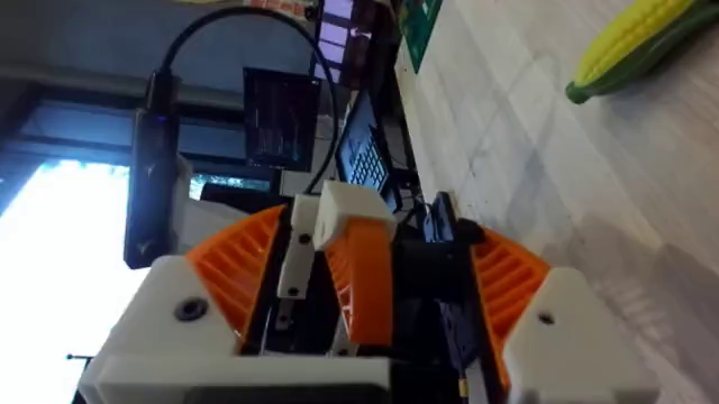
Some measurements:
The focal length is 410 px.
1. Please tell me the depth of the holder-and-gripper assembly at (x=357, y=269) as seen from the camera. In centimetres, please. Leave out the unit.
18.6
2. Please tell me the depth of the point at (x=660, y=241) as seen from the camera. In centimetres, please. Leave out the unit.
21.6
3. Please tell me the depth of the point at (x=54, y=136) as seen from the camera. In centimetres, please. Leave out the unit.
299.3
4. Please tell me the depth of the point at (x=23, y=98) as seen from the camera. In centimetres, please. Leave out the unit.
298.2
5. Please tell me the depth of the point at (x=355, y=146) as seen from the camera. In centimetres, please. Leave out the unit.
98.7
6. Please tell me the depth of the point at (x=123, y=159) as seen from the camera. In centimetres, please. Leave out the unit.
309.2
